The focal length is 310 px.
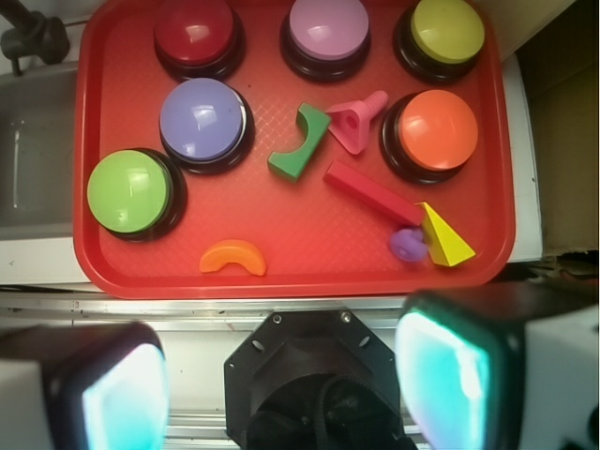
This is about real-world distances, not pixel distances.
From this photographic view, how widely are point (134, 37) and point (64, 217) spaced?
0.191 meters

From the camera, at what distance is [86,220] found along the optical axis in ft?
0.909

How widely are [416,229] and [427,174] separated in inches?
1.97

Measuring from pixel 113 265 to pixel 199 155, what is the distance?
5.26 inches

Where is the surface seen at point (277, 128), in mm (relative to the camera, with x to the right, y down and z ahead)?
(-7, -95, 292)

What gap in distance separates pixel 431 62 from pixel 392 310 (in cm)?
23.2

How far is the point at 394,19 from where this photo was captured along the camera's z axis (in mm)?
298

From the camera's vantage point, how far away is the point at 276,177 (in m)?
0.291

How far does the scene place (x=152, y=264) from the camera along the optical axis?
0.937 ft

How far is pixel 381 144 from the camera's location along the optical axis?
28.7 centimetres

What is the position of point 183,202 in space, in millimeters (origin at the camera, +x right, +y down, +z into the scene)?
(-94, -25, 285)

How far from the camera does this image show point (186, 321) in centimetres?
28.3

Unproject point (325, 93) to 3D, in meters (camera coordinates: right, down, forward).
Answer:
(0.039, -0.131, 0.294)

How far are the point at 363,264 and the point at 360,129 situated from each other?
0.121 m

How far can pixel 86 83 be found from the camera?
0.926 ft

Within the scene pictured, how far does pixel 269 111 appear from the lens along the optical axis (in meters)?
0.292

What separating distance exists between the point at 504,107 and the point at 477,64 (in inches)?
2.11

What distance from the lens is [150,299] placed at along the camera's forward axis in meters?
0.281
